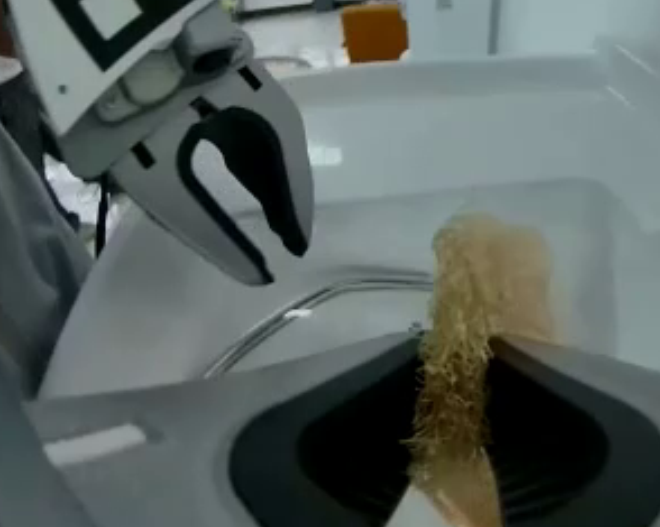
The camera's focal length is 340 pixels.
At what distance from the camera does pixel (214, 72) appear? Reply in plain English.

The camera is separated from pixel (214, 72) by 15.5 centimeters.

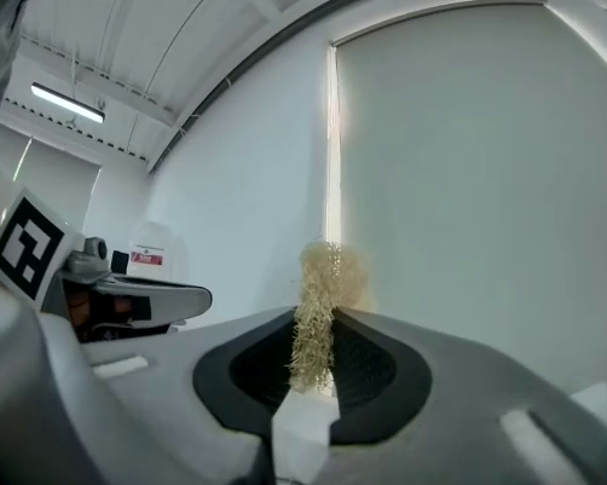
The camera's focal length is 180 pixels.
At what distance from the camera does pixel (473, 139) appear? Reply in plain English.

The camera is separated from pixel (473, 139) by 36.0 centimeters.

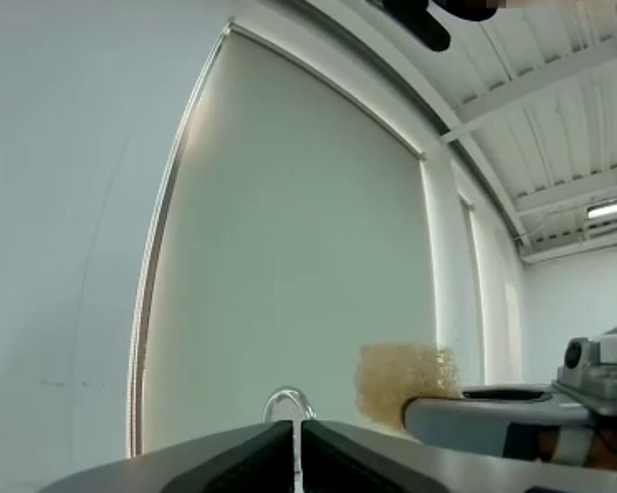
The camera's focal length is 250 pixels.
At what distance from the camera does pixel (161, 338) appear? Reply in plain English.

The camera is separated from pixel (161, 338) by 50.6 centimeters.

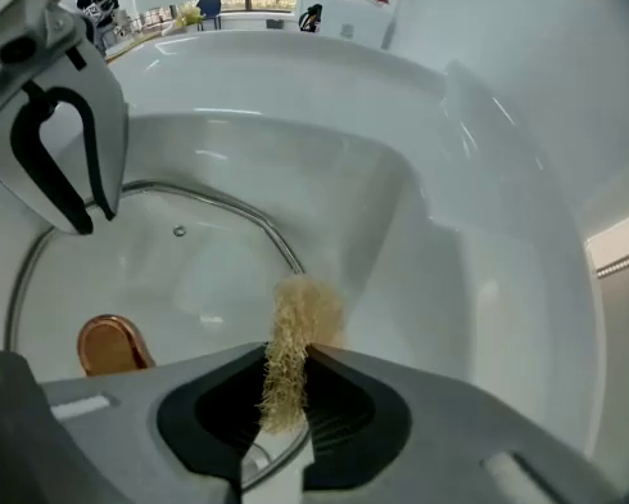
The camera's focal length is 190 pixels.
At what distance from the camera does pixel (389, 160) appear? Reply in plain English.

The camera is separated from pixel (389, 160) by 13.4 centimeters.

